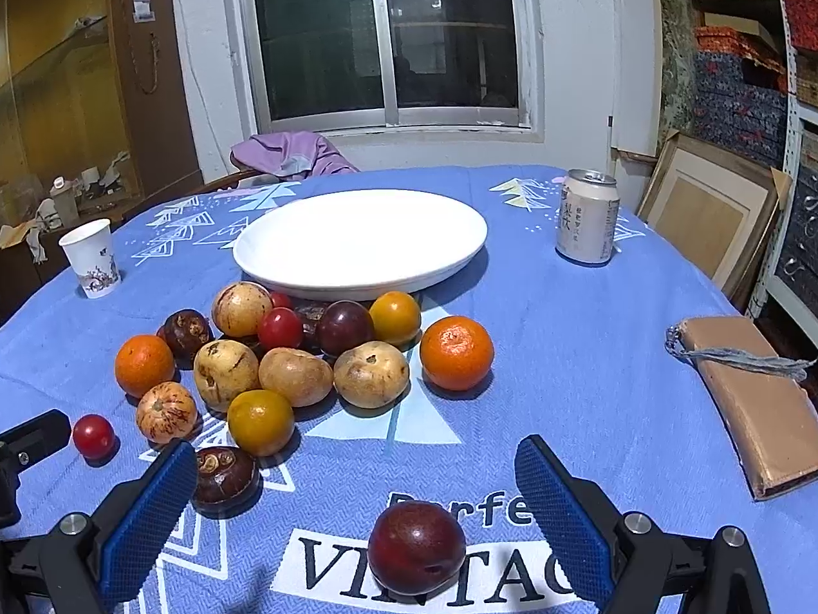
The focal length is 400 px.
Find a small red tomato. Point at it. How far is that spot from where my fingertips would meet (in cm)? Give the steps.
Where the fingertips would meet: at (361, 437), depth ≈ 12.9 cm
Small red tomato: at (282, 326), depth ≈ 25.4 cm
Forward = object depth - fingertip depth = 25.4 - 12.9 = 12.5 cm
Right of the fingertips ≈ -5.0 cm
Down from the fingertips ≈ -3.8 cm
Distance = √(forward² + right² + down²) = √(12.5² + (-5.0)² + (-3.8)²) = 14.0 cm
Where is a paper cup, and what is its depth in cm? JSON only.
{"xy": [89, 245], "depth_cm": 38.4}
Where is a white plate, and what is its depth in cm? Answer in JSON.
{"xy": [371, 242], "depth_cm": 42.9}
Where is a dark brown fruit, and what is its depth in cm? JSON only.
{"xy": [418, 544], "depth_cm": 13.0}
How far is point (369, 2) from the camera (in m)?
1.164
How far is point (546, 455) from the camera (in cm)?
9.3
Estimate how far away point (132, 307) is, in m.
0.386
